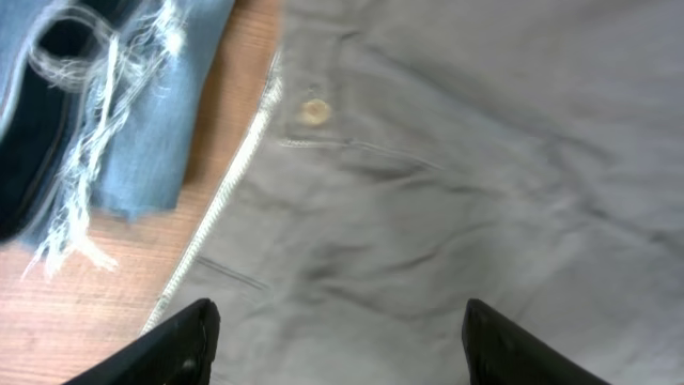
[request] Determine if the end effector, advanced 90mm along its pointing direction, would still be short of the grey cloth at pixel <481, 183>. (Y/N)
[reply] Y.
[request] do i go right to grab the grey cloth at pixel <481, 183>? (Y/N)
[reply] Y.
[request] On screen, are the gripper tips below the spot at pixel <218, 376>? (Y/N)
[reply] N.
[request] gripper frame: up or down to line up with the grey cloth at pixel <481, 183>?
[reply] Down.
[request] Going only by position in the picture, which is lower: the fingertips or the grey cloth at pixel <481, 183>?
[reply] The fingertips.
